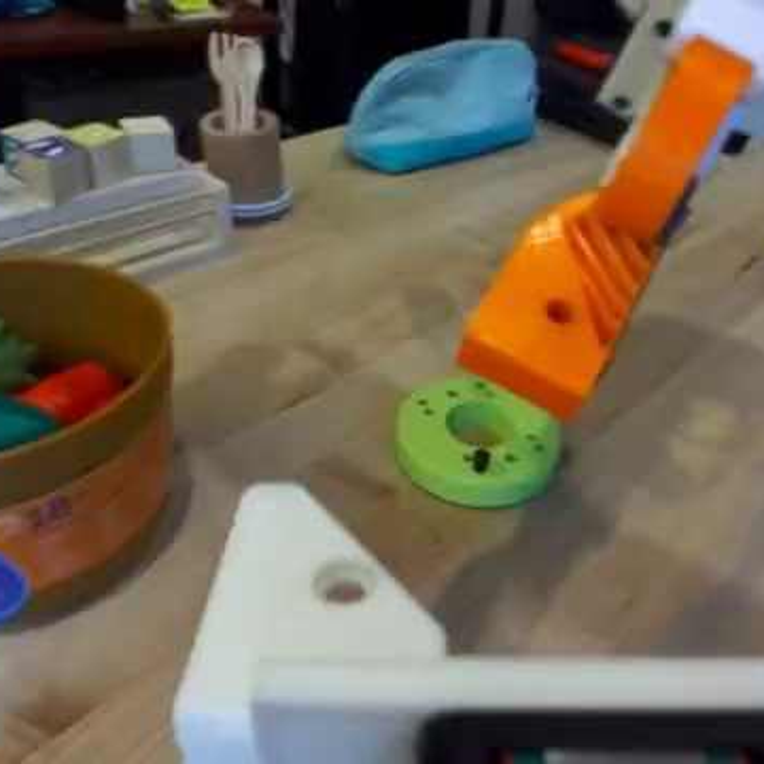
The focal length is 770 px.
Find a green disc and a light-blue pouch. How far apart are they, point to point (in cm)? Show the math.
Green disc: at (480, 444), depth ≈ 42.1 cm
Light-blue pouch: at (442, 109), depth ≈ 72.2 cm
Offset across the image ≈ 29.2 cm
Depth offset = 72.2 − 42.1 = 30.1 cm
Total distance = √(offset across the image² + depth offset²) = √(29.2² + 30.1²) = 41.9 cm
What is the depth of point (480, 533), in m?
0.38
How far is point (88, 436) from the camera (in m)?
0.27
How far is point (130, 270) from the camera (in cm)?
51.1
